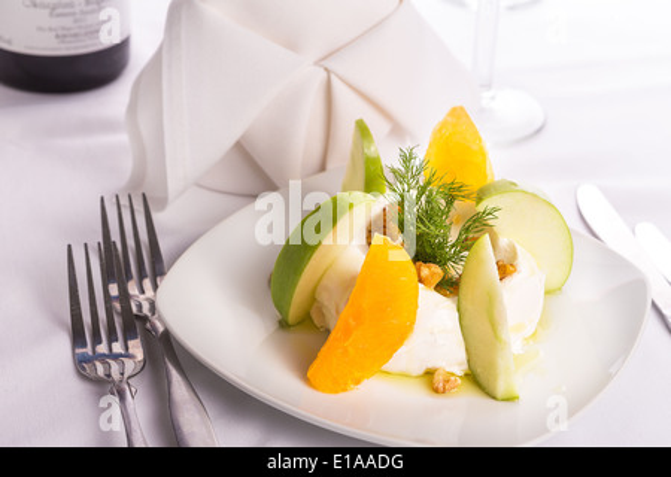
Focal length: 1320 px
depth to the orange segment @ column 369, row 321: 49.6 cm
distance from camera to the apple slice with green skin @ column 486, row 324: 50.8 cm
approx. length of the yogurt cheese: 9.2 cm
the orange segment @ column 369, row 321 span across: 2.6 cm
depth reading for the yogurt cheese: 51.7 cm
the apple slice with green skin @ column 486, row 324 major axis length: 6.3 cm
